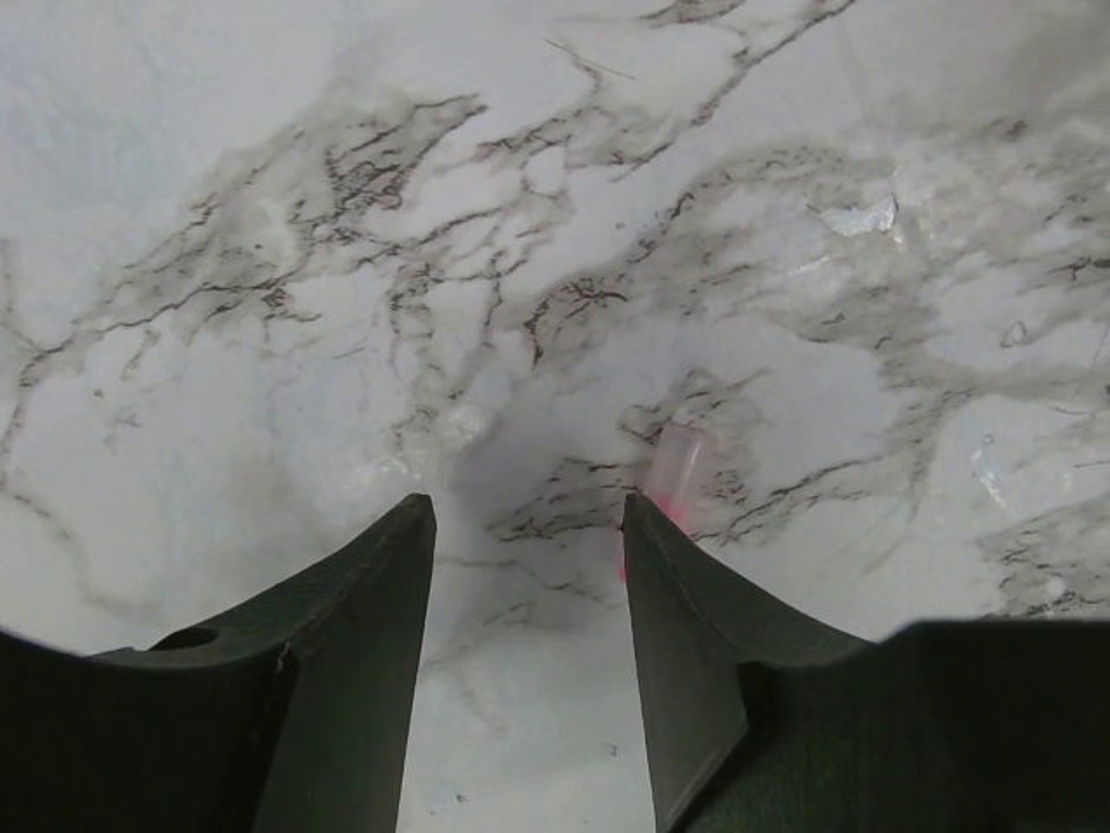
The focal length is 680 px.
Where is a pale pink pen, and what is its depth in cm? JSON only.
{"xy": [680, 464], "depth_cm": 16.3}
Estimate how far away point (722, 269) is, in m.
0.155
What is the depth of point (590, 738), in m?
0.177
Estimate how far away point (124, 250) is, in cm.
16.6
